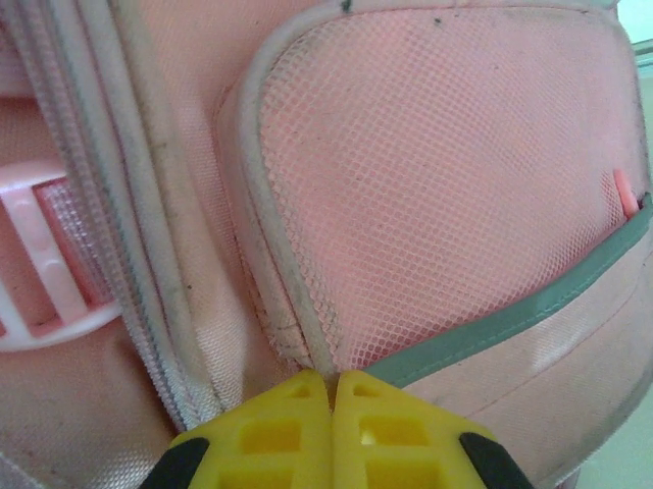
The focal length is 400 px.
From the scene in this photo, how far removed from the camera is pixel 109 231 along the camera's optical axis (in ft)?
0.26

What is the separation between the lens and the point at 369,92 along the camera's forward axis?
0.10 metres

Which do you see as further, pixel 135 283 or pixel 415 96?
pixel 415 96

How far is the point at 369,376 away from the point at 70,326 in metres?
0.07

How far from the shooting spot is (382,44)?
99 millimetres

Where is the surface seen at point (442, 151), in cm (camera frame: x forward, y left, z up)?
(10.9, -3.1, 2.5)

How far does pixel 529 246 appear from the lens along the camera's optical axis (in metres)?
0.13

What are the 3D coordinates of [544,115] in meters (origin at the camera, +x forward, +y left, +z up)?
(0.136, -0.074, 0.043)

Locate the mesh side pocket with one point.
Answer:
(439, 183)

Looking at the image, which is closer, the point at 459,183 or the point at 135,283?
the point at 135,283

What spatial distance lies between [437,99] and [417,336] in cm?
6.4

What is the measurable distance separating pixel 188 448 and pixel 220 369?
0.099ft

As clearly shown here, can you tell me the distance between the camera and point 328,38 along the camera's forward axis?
0.304 feet

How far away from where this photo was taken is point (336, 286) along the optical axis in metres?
0.09

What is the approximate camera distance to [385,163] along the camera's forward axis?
10.0cm

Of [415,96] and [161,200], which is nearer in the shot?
[161,200]

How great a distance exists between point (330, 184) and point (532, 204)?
76 millimetres

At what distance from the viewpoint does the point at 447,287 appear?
10.9 cm
